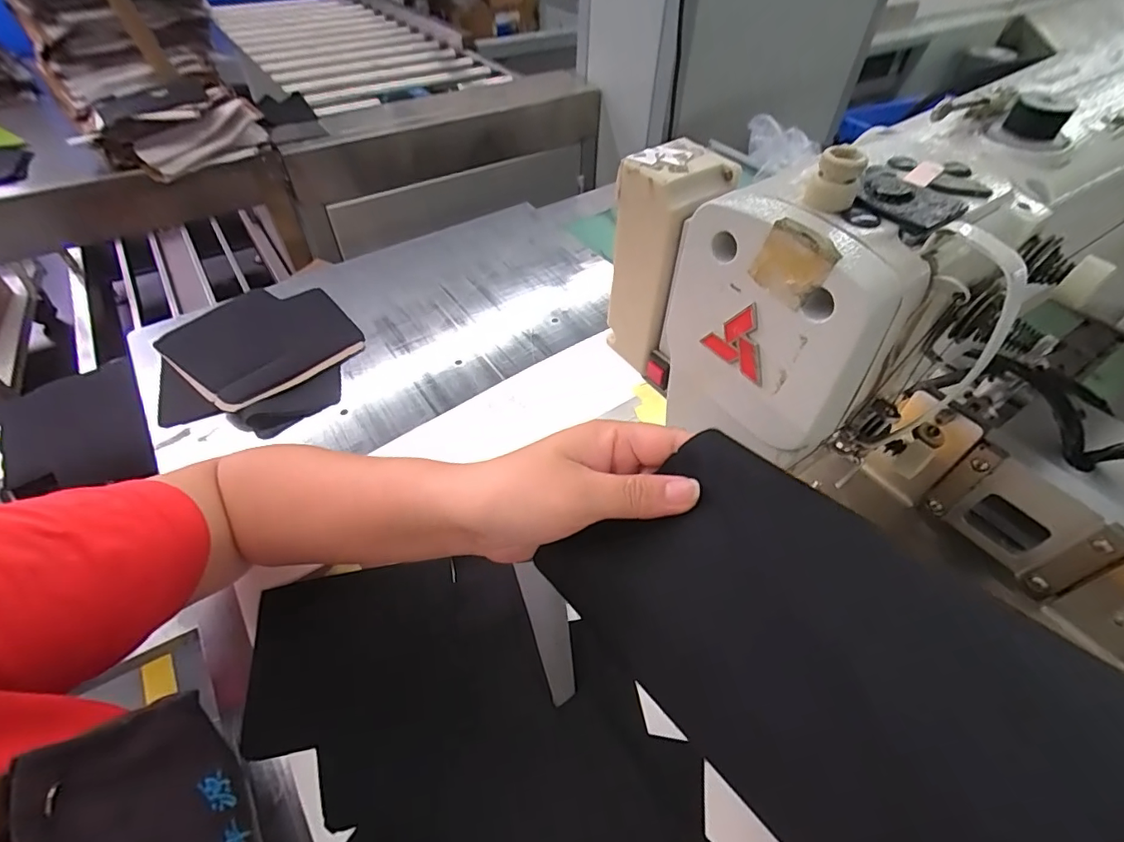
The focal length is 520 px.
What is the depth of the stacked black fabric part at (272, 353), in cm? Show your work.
Endpoints: (153, 347), (364, 347)
Real size ~ 21.6 cm
Size in pixels = 364 - 153 = 211 px
Distance from the camera = focal length * real size / size in pixels = 520 * 21.6 / 211 = 53.2 cm
